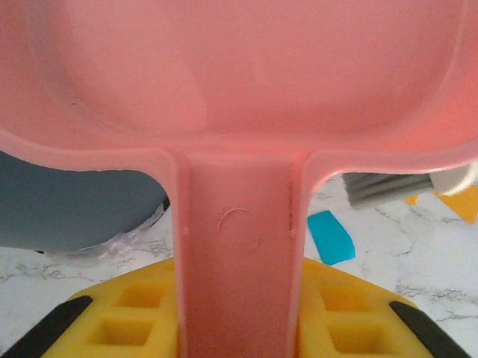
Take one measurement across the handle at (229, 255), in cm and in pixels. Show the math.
True size: about 2.4 cm
Edge pixels: (175, 255), (302, 255)
Size in pixels = 302 - 175 = 127 px
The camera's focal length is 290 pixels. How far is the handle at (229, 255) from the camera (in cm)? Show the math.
Distance = focal length * true size / size in pixels = 290 * 2.4 / 127 = 5.5 cm
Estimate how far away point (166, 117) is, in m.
0.089
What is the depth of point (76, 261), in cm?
30.7
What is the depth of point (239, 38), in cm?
8.4
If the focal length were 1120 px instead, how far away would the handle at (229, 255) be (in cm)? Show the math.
Distance = focal length * true size / size in pixels = 1120 * 2.4 / 127 = 21.2 cm
